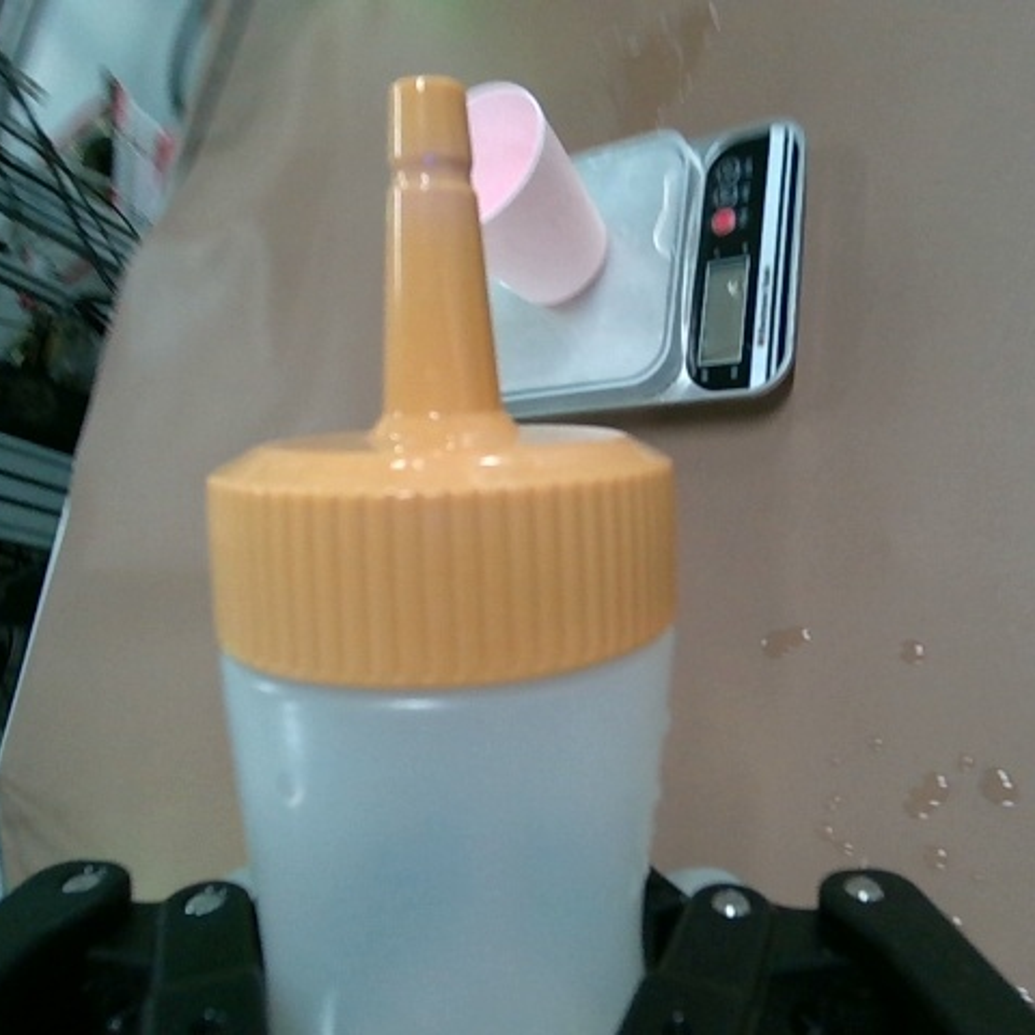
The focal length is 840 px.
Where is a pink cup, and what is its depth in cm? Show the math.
Position in the image: (542, 225)
Endpoints: (519, 86), (556, 303)
Apparent size = √((556 - 519)² + (303 - 86)²) = 220 px
True size ≈ 10.0 cm
Depth = focal length × true size / apparent size = 840 × 10.0 / 220 = 38.2 cm
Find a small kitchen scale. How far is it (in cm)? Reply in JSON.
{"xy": [686, 318], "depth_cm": 40.7}
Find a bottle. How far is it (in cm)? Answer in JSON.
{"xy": [447, 581], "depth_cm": 9.4}
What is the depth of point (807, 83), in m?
0.438
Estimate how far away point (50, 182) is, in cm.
127.9
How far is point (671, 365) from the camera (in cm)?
39.8
